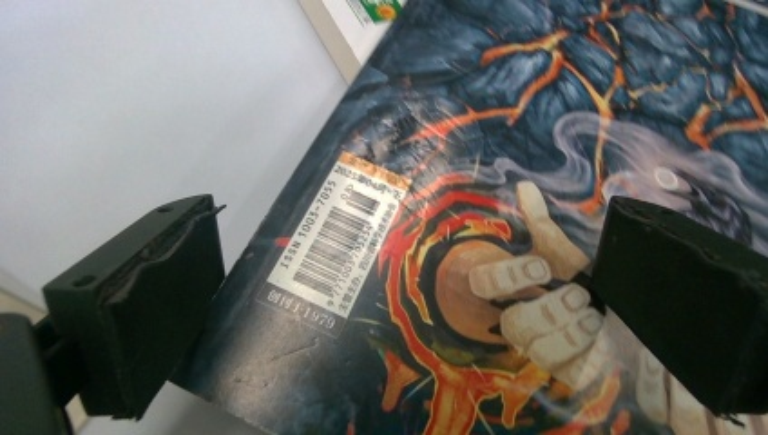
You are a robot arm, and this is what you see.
Input: Say the depth of the barcode label @ <326, 260>. Give it in inches.
Output: 3.4 inches.
Input: How wide does the hand have to open to take the barcode label @ <326, 260>, in inches?
Output: 0.8 inches.
